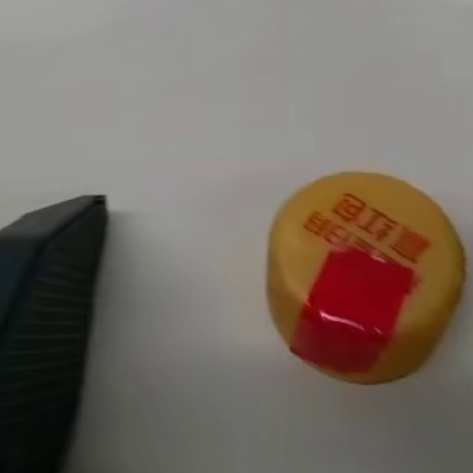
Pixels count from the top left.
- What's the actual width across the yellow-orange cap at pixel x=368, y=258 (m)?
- 0.028 meters
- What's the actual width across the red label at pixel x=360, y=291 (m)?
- 0.012 meters
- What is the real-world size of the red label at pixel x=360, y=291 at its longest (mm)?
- 18 millimeters
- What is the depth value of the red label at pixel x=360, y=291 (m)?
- 0.085 meters
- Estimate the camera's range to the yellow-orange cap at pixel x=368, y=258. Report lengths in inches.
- 3.5 inches
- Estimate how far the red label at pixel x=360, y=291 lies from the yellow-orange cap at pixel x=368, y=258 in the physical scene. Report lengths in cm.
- 0.5 centimeters
